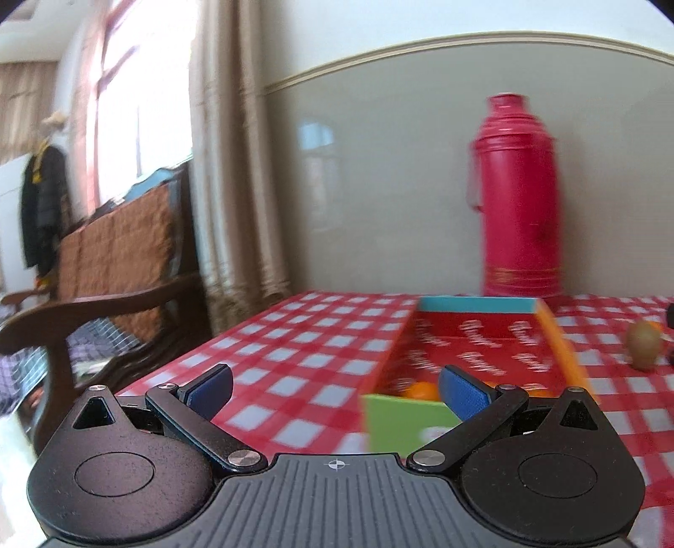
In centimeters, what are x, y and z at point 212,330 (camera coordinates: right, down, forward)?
(-32.0, 10.0, 76.0)

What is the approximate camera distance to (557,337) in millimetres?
249

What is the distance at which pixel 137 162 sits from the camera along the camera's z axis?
1180 mm

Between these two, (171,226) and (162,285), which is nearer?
(162,285)

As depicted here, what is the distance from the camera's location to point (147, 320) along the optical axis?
792 mm

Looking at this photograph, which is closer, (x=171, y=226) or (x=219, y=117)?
(x=219, y=117)

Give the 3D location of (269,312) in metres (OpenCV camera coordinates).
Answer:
(-0.131, 0.039, 0.601)

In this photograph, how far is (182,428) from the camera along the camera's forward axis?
0.07m

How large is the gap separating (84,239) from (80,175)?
1.709 feet

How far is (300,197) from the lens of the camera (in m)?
0.74

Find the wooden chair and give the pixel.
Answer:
[105,312]

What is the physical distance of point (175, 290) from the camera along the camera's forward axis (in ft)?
2.33

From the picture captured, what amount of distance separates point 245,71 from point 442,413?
0.81 metres

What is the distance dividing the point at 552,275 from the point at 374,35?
64.5 centimetres

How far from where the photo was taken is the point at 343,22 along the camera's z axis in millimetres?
571

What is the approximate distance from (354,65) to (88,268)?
1371 mm

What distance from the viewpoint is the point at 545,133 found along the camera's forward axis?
35.9 centimetres

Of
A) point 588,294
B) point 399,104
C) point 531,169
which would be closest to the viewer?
point 531,169
